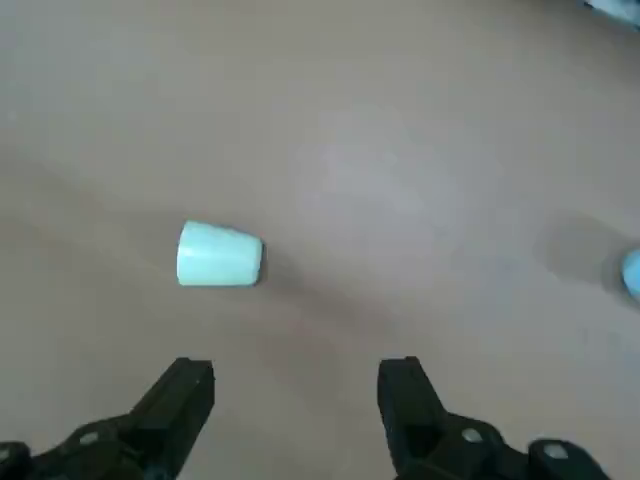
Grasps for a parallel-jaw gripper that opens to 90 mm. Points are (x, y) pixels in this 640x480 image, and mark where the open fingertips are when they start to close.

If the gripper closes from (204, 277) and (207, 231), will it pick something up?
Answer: No

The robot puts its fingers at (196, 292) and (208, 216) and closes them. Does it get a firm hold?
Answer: Yes

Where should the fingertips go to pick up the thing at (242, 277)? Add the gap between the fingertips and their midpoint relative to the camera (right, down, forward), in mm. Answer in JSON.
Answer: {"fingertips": [[218, 291], [236, 225]], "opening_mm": 81, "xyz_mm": [-111, 17, 450]}

